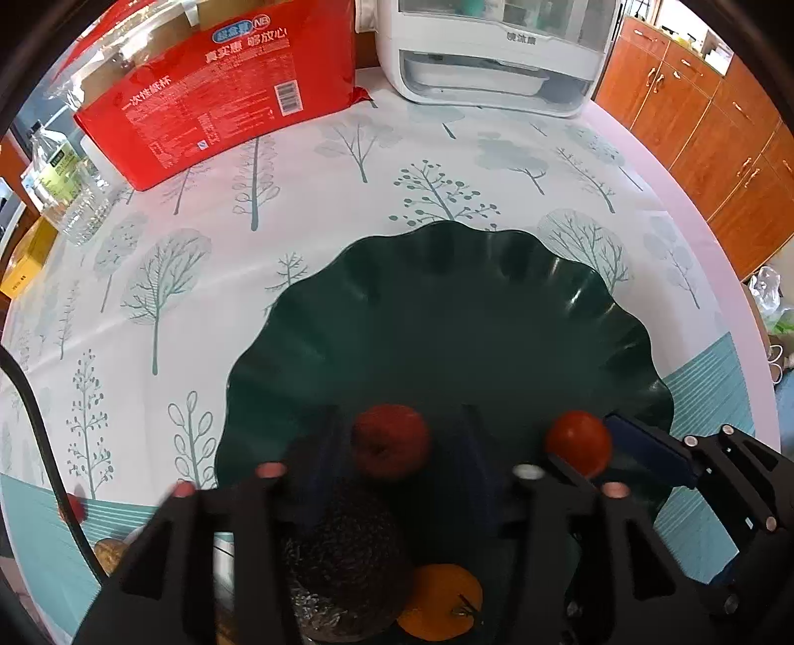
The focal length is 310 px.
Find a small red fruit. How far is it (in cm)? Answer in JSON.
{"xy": [390, 435], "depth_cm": 11.5}
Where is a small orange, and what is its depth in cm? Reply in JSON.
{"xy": [439, 587], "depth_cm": 9.1}
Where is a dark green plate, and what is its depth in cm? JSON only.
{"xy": [439, 316], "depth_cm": 15.9}
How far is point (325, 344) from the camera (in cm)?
15.0
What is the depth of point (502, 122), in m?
0.252
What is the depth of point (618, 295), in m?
0.175
